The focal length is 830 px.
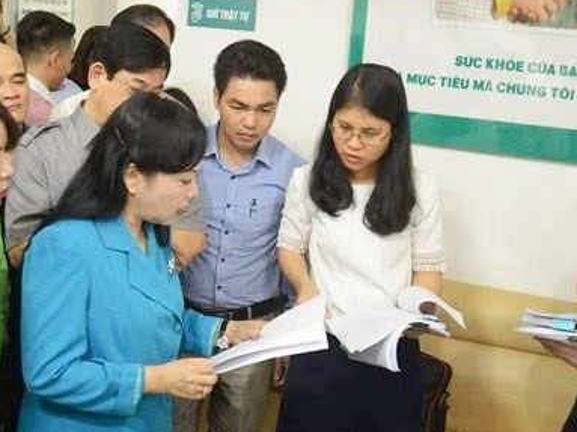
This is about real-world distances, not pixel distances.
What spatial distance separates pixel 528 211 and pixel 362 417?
1197mm

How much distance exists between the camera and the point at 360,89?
2.21m

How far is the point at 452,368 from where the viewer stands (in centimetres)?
306

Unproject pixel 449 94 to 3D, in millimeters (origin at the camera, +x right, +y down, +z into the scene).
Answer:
(596, -453, 3104)

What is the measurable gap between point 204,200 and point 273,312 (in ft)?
1.37

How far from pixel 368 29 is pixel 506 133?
0.64 meters

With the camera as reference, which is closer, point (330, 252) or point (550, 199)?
point (330, 252)

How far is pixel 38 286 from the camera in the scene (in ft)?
5.15

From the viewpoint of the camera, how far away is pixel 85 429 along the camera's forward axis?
5.48ft

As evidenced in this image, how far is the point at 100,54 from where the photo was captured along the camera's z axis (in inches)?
97.2

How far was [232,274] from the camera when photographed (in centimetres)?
248

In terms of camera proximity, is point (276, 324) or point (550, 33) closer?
point (276, 324)

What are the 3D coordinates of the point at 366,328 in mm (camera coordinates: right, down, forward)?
(184, 267, 1975)

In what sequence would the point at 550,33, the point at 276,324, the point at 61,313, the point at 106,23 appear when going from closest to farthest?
the point at 61,313 → the point at 276,324 → the point at 550,33 → the point at 106,23

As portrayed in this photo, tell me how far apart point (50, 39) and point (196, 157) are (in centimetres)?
224

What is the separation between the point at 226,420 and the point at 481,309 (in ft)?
3.53

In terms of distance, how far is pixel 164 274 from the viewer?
176 cm

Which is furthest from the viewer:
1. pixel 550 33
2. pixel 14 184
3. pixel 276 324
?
pixel 550 33

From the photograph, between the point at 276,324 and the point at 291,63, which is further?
the point at 291,63

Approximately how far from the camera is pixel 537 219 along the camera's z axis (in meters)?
3.11

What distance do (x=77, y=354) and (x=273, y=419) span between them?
63.6 inches

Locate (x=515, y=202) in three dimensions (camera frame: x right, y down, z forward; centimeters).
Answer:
(84, -5, 312)

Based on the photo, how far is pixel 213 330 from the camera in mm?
1950
